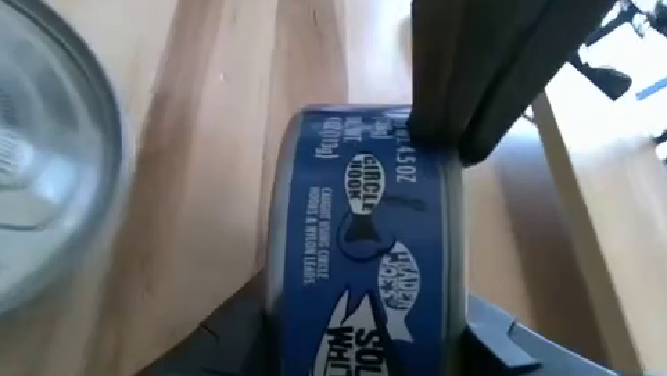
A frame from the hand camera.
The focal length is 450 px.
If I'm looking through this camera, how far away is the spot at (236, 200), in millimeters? 155 millimeters from the camera.
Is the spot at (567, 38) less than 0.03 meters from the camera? no
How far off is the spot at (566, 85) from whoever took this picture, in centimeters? 31 centimeters, roughly.
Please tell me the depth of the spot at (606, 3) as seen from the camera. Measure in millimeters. It's about 82 millimeters away.
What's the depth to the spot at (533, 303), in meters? About 0.25 meters.
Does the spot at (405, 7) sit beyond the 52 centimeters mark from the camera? no
